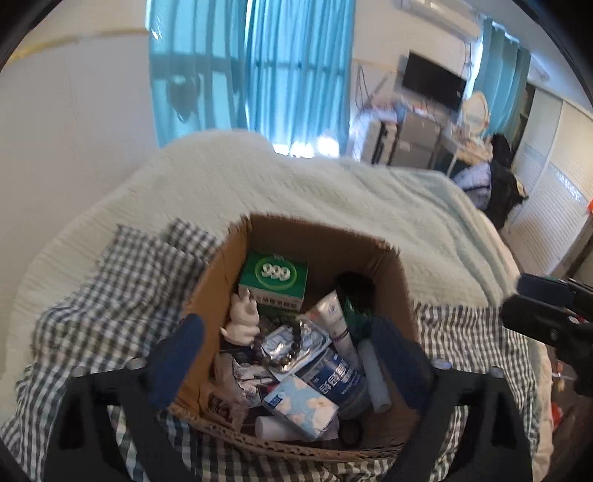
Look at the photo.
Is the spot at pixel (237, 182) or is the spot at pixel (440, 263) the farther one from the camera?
the spot at pixel (237, 182)

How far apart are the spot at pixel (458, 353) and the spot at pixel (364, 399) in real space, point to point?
11.0 in

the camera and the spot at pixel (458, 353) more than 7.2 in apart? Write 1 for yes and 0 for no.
1

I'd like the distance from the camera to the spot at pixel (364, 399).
8.5 in

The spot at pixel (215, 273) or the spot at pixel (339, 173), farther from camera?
the spot at pixel (339, 173)

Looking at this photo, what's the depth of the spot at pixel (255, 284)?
12.0 in

